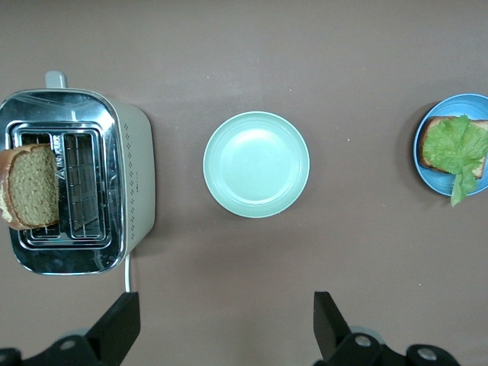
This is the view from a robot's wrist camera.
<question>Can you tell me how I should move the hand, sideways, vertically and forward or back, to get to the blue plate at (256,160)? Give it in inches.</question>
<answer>right 1.1 in, up 3.0 in, forward 16.2 in</answer>
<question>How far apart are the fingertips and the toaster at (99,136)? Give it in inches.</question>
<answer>12.1 in</answer>
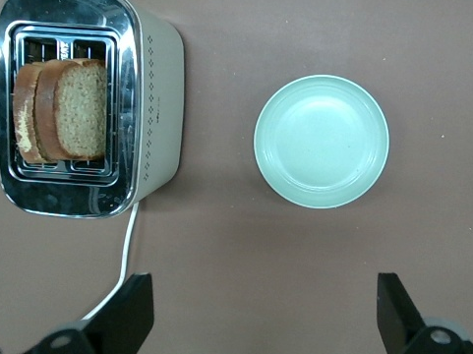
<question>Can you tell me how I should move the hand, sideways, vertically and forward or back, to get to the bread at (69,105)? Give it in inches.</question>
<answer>left 8.2 in, up 2.9 in, forward 8.6 in</answer>
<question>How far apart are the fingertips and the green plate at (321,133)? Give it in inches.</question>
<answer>16.7 in</answer>
